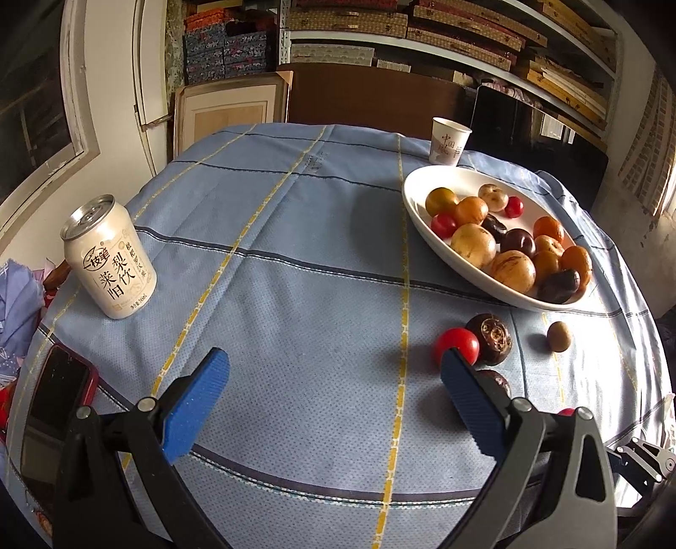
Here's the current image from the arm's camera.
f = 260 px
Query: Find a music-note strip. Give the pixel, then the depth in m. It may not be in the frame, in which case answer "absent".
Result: absent
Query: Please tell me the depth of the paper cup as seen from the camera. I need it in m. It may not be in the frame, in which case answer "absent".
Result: 0.368
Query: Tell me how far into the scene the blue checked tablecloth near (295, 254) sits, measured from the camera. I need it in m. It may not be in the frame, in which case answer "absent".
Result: 0.229
